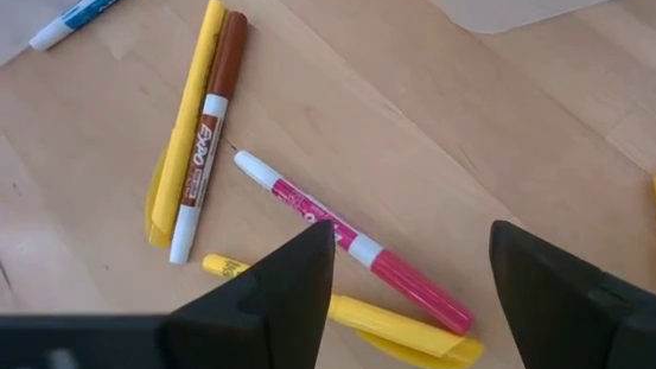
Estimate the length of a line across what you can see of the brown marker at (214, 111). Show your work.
Actual size ~ 13.5 cm
Endpoints: (177, 262), (239, 14)
Apparent size = sqrt((239 - 177)**2 + (262 - 14)**2) = 256 px
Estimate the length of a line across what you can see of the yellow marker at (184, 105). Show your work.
Actual size ~ 13.6 cm
Endpoints: (152, 243), (210, 0)
Apparent size = sqrt((210 - 152)**2 + (243 - 0)**2) = 250 px
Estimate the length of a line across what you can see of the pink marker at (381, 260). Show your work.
Actual size ~ 13.6 cm
Endpoints: (238, 153), (469, 327)
Apparent size = sqrt((469 - 238)**2 + (327 - 153)**2) = 289 px
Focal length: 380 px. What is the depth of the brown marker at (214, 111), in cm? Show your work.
Distance = focal length * actual size / apparent size = 380 * 13.5 / 256 = 20.0 cm
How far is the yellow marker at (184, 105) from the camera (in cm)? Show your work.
Distance = focal length * actual size / apparent size = 380 * 13.6 / 250 = 20.7 cm
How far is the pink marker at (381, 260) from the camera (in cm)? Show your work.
Distance = focal length * actual size / apparent size = 380 * 13.6 / 289 = 17.9 cm
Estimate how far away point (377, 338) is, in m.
0.165
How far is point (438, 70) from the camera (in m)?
0.178
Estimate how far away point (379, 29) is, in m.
0.189
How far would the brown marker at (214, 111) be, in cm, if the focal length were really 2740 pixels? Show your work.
Distance = focal length * actual size / apparent size = 2740 * 13.5 / 256 = 144.5 cm
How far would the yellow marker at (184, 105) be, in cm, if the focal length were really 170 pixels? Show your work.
Distance = focal length * actual size / apparent size = 170 * 13.6 / 250 = 9.2 cm
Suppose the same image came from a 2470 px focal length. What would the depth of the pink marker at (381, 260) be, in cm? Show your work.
Distance = focal length * actual size / apparent size = 2470 * 13.6 / 289 = 116.2 cm
